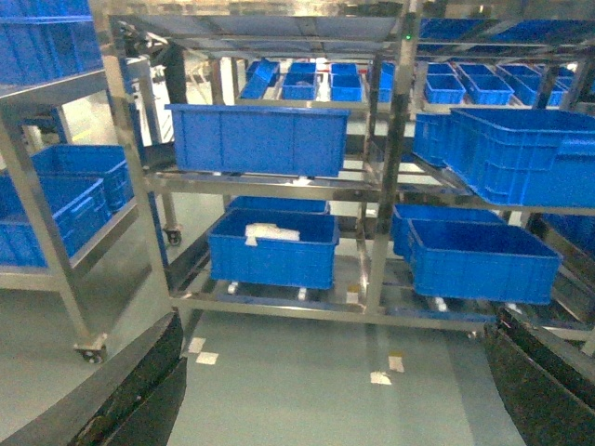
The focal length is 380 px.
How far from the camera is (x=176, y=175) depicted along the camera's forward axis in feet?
3.309

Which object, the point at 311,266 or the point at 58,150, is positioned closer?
the point at 311,266

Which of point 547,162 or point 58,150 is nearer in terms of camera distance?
point 547,162

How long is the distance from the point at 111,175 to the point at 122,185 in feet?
0.258

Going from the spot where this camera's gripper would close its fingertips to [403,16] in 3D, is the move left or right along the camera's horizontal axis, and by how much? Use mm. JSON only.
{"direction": "right", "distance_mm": 190}

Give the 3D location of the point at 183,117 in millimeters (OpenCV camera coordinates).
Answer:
(-321, -301, 977)

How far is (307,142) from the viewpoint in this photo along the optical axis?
3.195 ft

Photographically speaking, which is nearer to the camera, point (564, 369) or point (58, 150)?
point (564, 369)

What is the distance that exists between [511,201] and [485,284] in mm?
485

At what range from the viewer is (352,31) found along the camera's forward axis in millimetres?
929

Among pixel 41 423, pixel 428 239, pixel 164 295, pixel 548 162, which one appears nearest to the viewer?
pixel 41 423

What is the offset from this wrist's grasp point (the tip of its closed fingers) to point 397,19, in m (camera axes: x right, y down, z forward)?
(0.182, -0.477, 0.692)

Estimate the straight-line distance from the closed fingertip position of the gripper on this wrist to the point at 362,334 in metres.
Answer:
1.408

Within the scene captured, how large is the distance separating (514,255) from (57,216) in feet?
4.532

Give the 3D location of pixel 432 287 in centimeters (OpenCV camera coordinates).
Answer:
(41.0, 17.9, 123.2)

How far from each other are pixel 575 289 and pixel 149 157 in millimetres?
1416

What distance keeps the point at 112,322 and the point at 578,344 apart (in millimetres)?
1651

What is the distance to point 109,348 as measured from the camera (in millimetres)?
1368

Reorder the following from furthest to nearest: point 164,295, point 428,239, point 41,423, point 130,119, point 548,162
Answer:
1. point 428,239
2. point 164,295
3. point 130,119
4. point 548,162
5. point 41,423

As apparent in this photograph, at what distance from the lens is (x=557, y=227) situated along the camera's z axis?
5.389 ft

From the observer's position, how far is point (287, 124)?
95.7cm

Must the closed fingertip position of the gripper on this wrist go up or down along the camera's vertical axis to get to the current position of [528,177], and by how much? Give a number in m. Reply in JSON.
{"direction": "up", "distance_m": 0.141}

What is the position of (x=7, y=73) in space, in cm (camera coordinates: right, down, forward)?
(-87.6, -46.8, 109.8)

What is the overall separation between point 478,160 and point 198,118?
2.313 feet

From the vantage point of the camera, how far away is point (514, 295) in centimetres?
122.1

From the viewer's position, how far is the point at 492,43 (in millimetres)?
1018

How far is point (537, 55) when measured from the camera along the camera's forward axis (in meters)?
1.207
